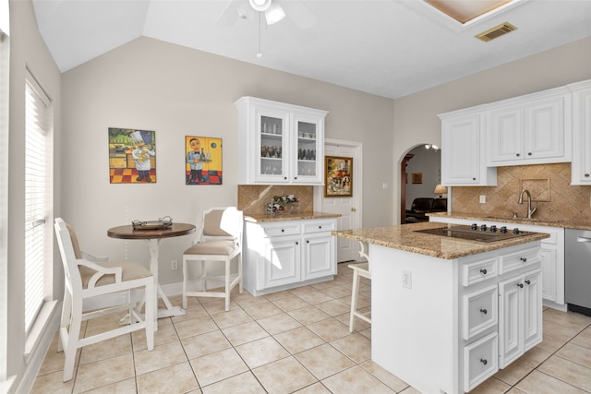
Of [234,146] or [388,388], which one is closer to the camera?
[388,388]

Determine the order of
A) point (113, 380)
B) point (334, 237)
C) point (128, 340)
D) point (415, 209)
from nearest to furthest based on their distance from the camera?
point (113, 380), point (128, 340), point (334, 237), point (415, 209)

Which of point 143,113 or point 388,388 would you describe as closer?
point 388,388

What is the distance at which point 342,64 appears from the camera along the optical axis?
13.7ft

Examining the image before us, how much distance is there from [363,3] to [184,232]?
2.64 m

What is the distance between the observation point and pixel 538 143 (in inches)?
140

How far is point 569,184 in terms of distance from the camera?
11.7 feet

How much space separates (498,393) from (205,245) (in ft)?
9.09

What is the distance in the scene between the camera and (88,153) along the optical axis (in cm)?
320

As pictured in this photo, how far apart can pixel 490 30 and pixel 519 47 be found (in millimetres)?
756

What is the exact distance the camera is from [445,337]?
1.76 metres

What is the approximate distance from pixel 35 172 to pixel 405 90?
16.8 ft

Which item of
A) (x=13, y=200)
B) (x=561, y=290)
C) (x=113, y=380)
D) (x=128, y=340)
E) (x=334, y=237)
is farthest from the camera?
(x=334, y=237)

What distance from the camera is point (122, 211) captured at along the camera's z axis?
11.0ft

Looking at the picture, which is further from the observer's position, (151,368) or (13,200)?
(151,368)

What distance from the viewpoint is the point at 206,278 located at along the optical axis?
371cm

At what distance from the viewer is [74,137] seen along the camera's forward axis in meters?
3.13

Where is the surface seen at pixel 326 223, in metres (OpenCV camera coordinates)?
(0.41, 0.36, 4.09)

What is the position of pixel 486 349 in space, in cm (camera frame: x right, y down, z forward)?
(119, 95, 190)

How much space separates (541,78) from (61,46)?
5.19 m

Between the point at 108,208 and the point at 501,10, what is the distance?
439 cm

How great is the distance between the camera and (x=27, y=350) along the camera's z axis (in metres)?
2.01

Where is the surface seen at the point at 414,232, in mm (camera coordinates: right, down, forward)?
(951, 281, 2455)
